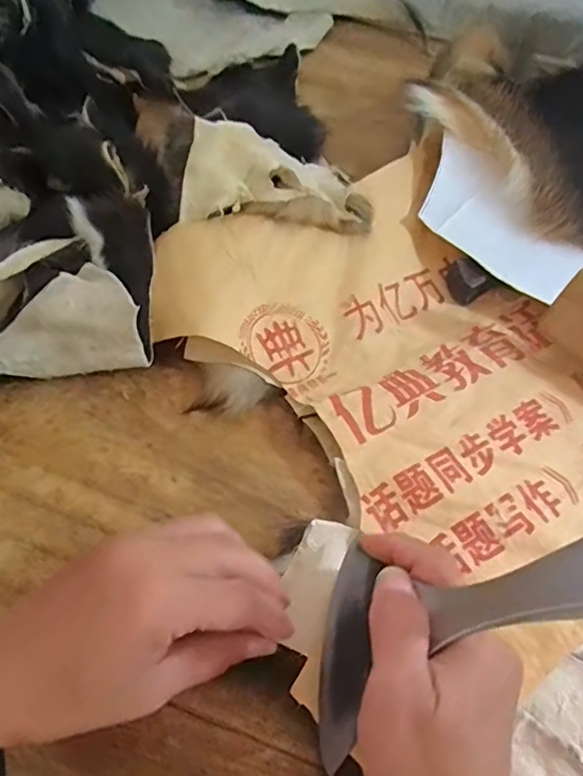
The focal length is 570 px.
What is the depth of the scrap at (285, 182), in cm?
36.3
